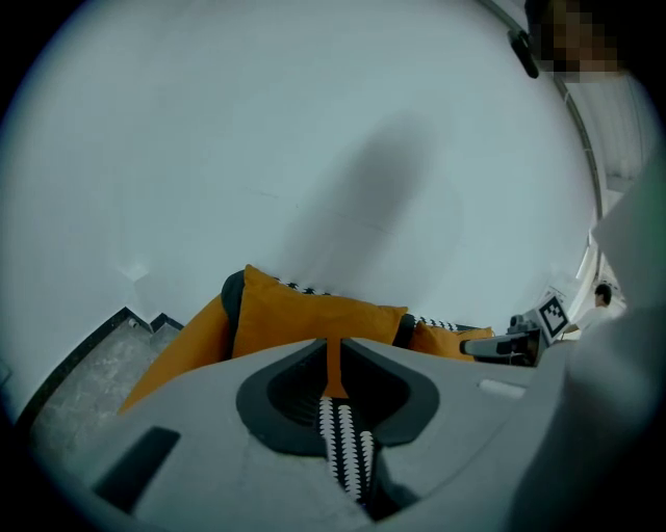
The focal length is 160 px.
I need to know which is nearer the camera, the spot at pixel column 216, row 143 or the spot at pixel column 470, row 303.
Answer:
the spot at pixel column 216, row 143
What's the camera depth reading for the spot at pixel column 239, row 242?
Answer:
52.4 centimetres
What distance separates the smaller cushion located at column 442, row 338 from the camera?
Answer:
48.2 centimetres
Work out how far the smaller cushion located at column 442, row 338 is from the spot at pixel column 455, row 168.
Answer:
62.5 centimetres
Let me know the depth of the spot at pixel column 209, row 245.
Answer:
52.3 centimetres
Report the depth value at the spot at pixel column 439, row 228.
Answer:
51.6 centimetres
